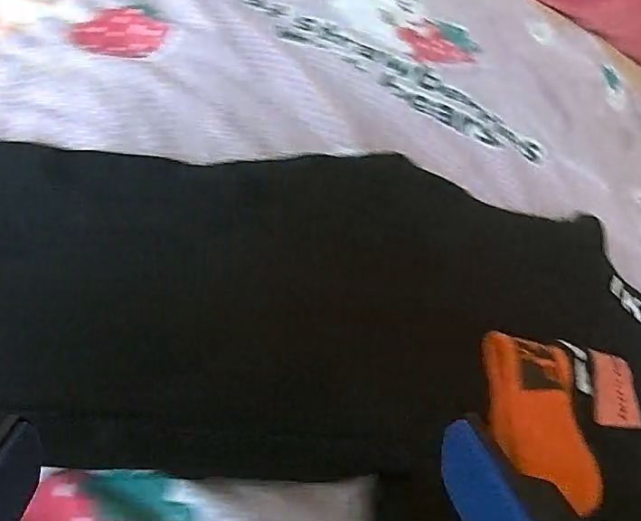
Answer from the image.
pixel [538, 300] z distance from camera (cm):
29.1
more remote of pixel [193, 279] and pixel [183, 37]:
pixel [183, 37]
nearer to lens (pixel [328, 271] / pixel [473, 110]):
pixel [328, 271]
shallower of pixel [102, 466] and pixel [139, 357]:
pixel [102, 466]
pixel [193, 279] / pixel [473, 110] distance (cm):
28.0
